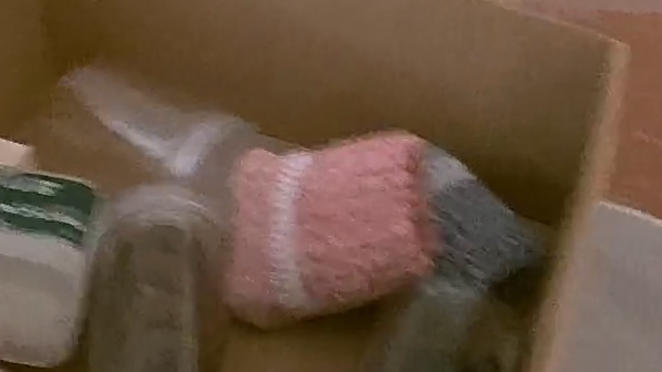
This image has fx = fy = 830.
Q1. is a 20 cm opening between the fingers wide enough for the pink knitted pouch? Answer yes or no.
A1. Yes.

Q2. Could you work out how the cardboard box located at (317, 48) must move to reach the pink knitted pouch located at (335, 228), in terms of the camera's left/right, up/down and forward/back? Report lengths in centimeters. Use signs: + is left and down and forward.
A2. [-0.8, +8.4, -5.3]

